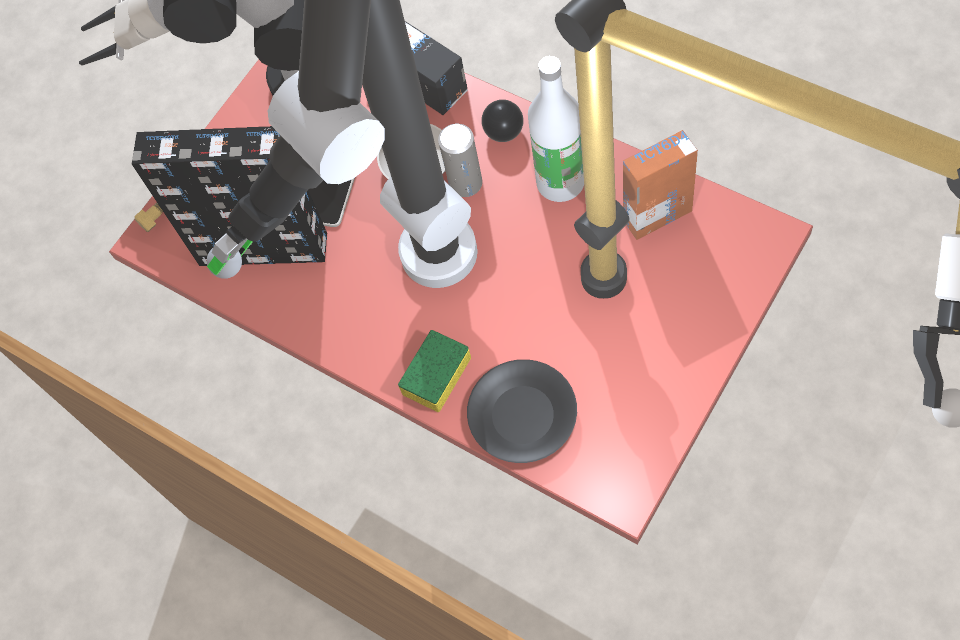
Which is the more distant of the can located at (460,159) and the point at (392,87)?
the can located at (460,159)

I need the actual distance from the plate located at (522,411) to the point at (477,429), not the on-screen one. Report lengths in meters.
0.07 m

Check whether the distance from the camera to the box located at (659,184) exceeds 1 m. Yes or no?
yes

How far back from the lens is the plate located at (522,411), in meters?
1.81 m

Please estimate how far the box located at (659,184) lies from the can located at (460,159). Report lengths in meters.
0.30 m

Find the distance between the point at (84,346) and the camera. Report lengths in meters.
2.91 m

